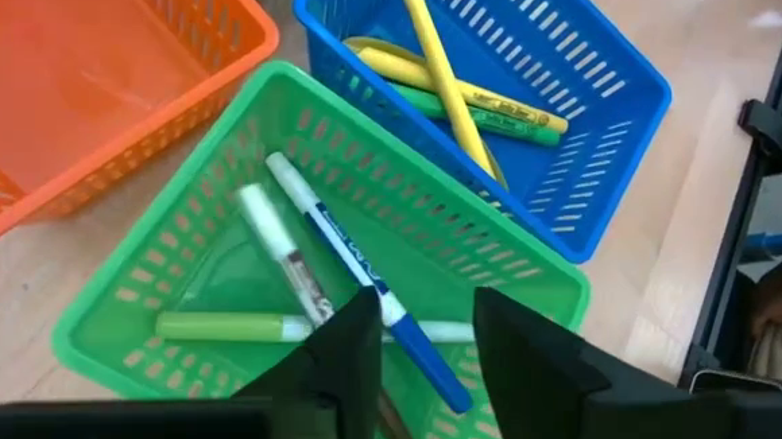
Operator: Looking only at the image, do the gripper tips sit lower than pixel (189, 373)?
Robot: No.
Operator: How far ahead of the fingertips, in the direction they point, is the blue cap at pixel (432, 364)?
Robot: Looks like 5 centimeters.
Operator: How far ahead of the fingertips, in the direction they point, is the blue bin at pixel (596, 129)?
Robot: Looks like 14 centimeters.
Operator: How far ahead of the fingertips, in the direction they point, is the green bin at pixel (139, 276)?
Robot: Looks like 3 centimeters.
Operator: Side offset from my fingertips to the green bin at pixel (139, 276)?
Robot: For the green bin at pixel (139, 276): 9 centimeters to the left.
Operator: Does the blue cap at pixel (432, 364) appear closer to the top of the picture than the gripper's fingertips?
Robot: No.
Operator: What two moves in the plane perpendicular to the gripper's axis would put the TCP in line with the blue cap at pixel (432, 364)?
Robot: The alignment correction needed for the blue cap at pixel (432, 364) in gripper coordinates is 1 centimeter to the right and 6 centimeters down.
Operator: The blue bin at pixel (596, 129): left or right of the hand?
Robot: The answer is right.
